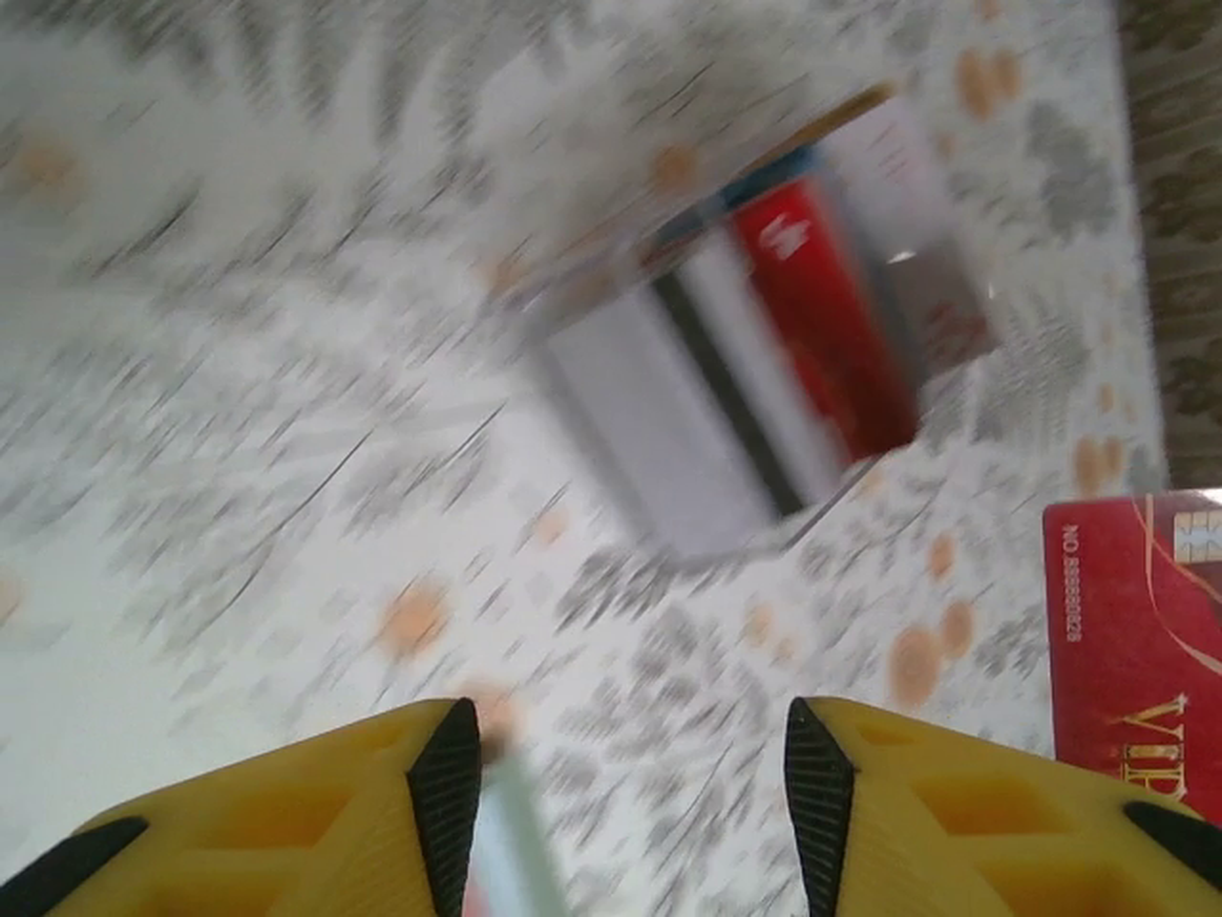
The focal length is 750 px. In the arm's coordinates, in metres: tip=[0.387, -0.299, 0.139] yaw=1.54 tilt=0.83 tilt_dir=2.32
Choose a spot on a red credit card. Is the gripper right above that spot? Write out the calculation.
Red credit card: pixel (804, 276)
Spot straight below the gripper: (339, 633)
Offset right in the image: about 0.109 m
Offset up in the image: about 0.096 m
Image right, in the arm's axes = (cos(yaw), sin(yaw)) = (cos(1.54), sin(1.54)) = (0.031, 1.000)
Image up, in the arm's axes = (-sin(yaw), cos(yaw)) = (-1.000, 0.031)
Move = offset right * image right + offset up * image up = 0.109 * (0.031, 1.000) + 0.096 * (-1.000, 0.031) = (-0.093, 0.112) m
Goal = tip + move = (0.387, -0.299) + (-0.093, 0.112) = (0.294, -0.187) m
Length of the move = sqrt((-0.093)^2 + 0.112^2) = 0.146 m
Lined up (within 0.02 m)? 0.146 >= 0.02, so no
